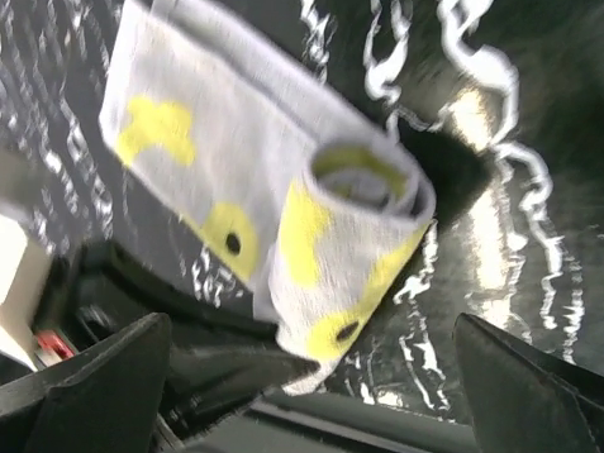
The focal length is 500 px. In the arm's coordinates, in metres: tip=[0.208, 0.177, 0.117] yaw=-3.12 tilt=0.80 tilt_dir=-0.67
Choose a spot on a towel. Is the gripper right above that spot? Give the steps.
Towel: pixel (307, 200)
Spot straight below the gripper: (455, 232)
Error right in the image ≈ -0.043 m
Error up in the image ≈ 0.020 m
Image right, in the arm's axes = (cos(yaw), sin(yaw)) = (cos(-3.12), sin(-3.12)) = (-1.000, -0.022)
Image up, in the arm's axes = (-sin(yaw), cos(yaw)) = (0.022, -1.000)
Move = error right × image right + error up × image up = -0.043 × (-1.000, -0.022) + 0.020 × (0.022, -1.000) = (0.043, -0.019) m
New position = tip + move = (0.208, 0.177) + (0.043, -0.019) = (0.251, 0.158) m
Distance to move = √(0.043² + (-0.019)²) = 0.047 m
Lined up (within 0.02 m)? 0.047 ≥ 0.02, so no
